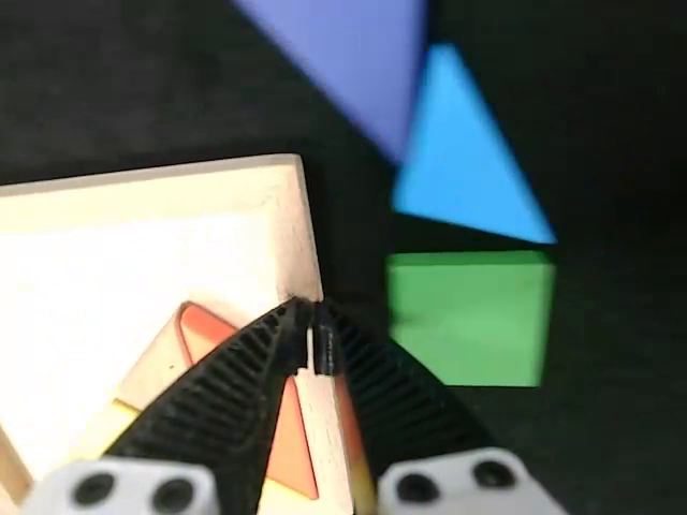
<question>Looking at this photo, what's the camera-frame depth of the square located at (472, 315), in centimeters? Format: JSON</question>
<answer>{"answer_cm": 12.1}</answer>
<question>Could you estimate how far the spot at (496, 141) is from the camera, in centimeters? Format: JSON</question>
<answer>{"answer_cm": 10.5}</answer>
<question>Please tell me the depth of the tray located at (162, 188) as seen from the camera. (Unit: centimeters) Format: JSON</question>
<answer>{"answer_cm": 11.4}</answer>
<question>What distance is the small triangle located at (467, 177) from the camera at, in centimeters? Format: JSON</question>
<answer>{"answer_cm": 10.9}</answer>
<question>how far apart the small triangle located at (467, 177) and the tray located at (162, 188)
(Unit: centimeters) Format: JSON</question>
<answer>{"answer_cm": 7.0}</answer>
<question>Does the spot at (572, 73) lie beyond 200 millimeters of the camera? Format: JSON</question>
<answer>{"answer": false}</answer>
